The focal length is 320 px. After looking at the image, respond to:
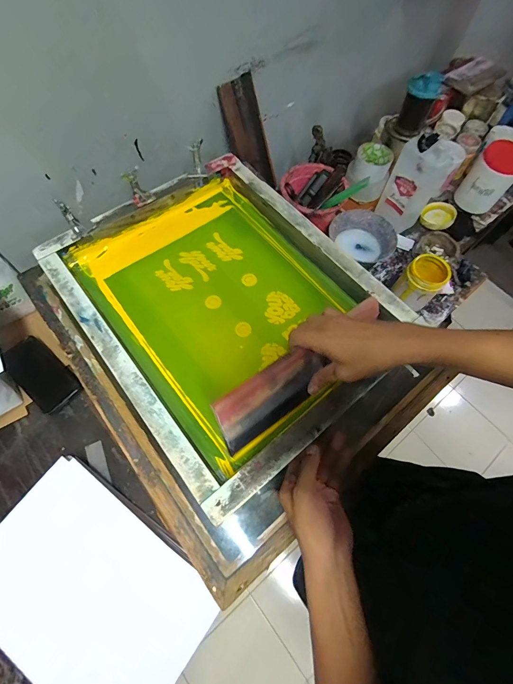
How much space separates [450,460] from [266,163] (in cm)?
145.6

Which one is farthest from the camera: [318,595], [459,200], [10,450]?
[459,200]

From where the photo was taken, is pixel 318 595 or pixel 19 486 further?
pixel 19 486

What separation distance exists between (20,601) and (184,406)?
0.39 metres

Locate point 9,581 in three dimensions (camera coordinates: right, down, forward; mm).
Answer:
(-380, 368, 497)

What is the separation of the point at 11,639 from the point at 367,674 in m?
0.49

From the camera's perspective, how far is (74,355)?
0.51m

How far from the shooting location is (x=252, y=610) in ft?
3.71

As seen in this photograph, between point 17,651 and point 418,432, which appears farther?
point 418,432

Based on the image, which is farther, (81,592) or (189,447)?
(81,592)

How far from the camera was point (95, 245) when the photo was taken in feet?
1.85

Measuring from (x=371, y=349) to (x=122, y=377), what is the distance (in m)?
0.32

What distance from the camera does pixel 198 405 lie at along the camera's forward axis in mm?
463

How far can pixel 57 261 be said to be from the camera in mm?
514

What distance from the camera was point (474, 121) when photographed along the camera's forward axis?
0.85 m

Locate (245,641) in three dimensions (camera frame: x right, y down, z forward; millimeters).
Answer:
(-38, 1011, 1092)

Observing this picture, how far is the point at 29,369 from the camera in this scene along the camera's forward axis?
63.3cm

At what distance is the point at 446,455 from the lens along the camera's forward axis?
4.800 feet

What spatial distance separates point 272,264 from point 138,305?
0.786ft

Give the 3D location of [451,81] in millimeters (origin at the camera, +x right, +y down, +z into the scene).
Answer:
(490, -654, 811)

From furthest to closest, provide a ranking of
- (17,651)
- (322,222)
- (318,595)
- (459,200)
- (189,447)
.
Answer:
(459,200) → (322,222) → (17,651) → (189,447) → (318,595)

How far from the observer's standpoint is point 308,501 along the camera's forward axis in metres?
0.37

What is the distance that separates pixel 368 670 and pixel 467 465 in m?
1.42
